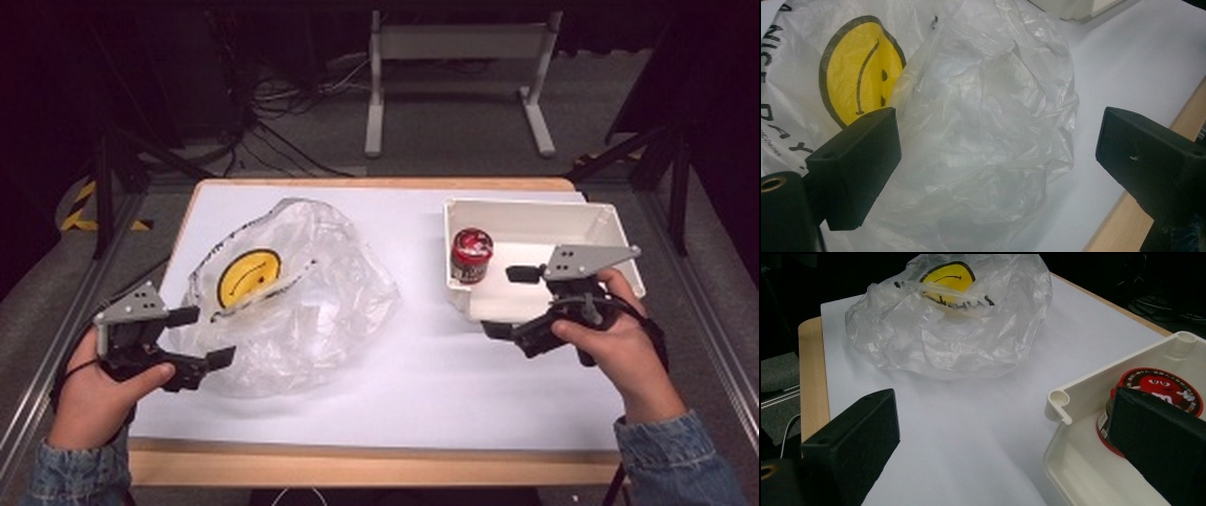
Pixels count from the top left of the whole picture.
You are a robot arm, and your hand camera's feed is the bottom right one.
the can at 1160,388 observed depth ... 20.4 cm.
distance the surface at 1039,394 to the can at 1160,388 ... 13.2 cm.
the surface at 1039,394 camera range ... 30.4 cm.
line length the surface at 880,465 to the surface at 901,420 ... 22.3 cm.
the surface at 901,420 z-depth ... 28.6 cm.
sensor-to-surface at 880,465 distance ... 7.5 cm.
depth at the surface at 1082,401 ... 24.0 cm.
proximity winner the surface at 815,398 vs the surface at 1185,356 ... The surface at 1185,356.
